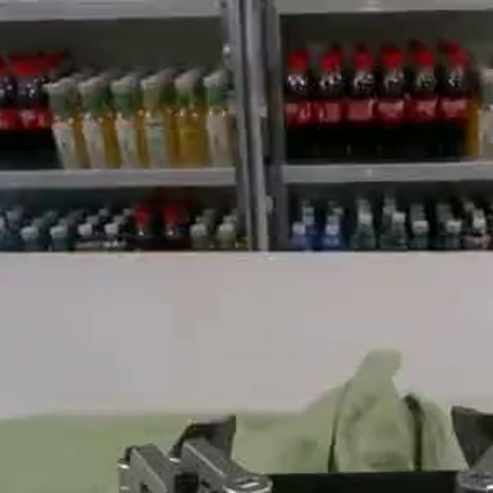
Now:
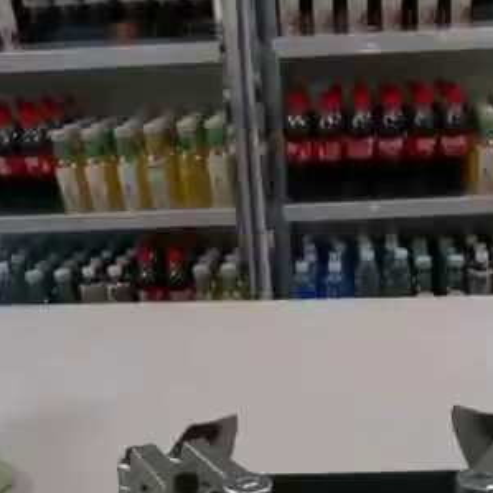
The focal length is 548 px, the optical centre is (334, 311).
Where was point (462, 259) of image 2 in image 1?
[459, 225]
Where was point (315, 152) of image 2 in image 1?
[315, 113]
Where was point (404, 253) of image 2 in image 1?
[402, 217]
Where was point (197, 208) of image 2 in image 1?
[195, 167]
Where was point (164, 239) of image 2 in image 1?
[161, 200]
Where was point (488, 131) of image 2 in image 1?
[490, 95]
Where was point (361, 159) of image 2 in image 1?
[361, 121]
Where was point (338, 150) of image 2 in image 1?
[338, 112]
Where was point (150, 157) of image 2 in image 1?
[148, 114]
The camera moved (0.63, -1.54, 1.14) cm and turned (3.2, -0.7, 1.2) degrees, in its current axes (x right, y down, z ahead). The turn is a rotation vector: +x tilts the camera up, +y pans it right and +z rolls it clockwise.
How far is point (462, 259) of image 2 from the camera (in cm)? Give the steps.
In image 1: (459, 225)
Lens distortion: small
With the camera's turn undone = (459, 225) rotated by (-3.2, 0.7, -1.2) degrees = (464, 253)
Parallax in y = 253 − 259 = -6 px, too small to triangulate
Estimated depth ≈ 132.8 cm
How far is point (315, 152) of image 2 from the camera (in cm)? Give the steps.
In image 1: (315, 113)
Lens distortion: small
With the camera's turn undone = (315, 113) rotated by (-3.2, 0.7, -1.2) degrees = (318, 147)
Parallax in y = 147 − 152 = -5 px, too small to triangulate
Estimated depth ≈ 124.9 cm
